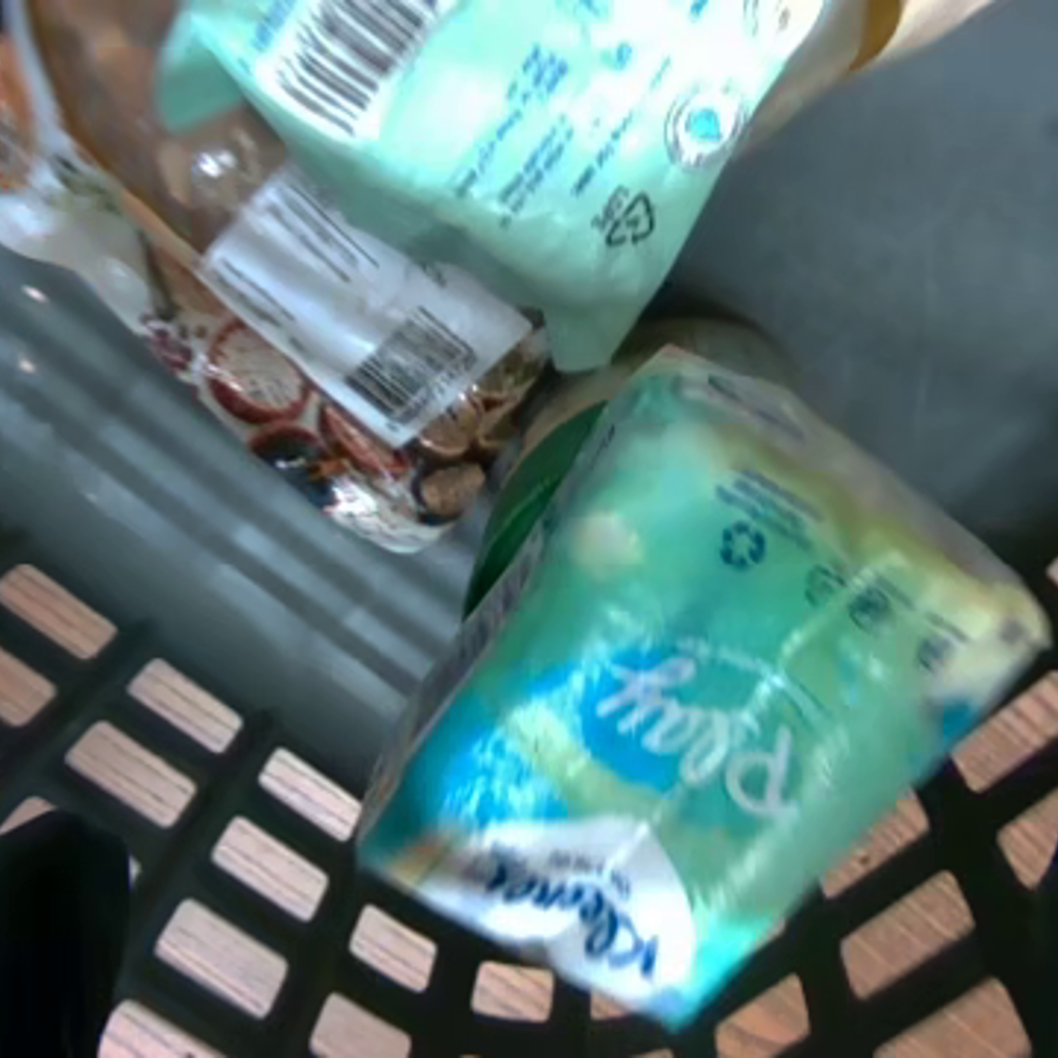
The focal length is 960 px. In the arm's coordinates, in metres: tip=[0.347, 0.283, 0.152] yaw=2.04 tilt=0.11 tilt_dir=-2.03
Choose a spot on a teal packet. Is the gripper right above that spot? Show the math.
Teal packet: pixel (747, 636)
Where the gripper would land: (573, 771)
Gap right in the picture ≈ 0.018 m
Gap up in the picture ≈ 0.019 m
Picture right, in the arm's axes = (cos(yaw), sin(yaw)) = (cos(2.04), sin(2.04)) = (-0.452, 0.892)
Picture up, in the arm's axes = (-sin(yaw), cos(yaw)) = (-0.892, -0.452)
Move = gap right × picture right + gap up × picture up = 0.018 × (-0.452, 0.892) + 0.019 × (-0.892, -0.452) = (-0.025, 0.007) m
Goal = tip + move = (0.347, 0.283) + (-0.025, 0.007) = (0.322, 0.290) m
Distance to move = √((-0.025)² + 0.007²) = 0.026 m
Lined up (within 0.02 m)? 0.026 ≥ 0.02, so no
